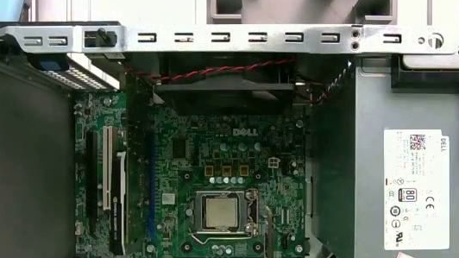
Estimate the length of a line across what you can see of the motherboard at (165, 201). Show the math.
Real size ≈ 24.1 cm
Edge pixels: (76, 200), (305, 204)
Apparent size = √((305 − 76)² + (204 − 200)²) = 229 px
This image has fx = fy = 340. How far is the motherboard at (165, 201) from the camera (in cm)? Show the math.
Distance from the camera = focal length × real size / apparent size = 340 × 24.1 / 229 = 35.8 cm
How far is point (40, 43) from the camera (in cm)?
20.3
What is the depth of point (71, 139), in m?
0.356
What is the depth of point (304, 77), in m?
0.270
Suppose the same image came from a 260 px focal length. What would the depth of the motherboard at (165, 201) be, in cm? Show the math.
Distance from the camera = focal length × real size / apparent size = 260 × 24.1 / 229 = 27.4 cm
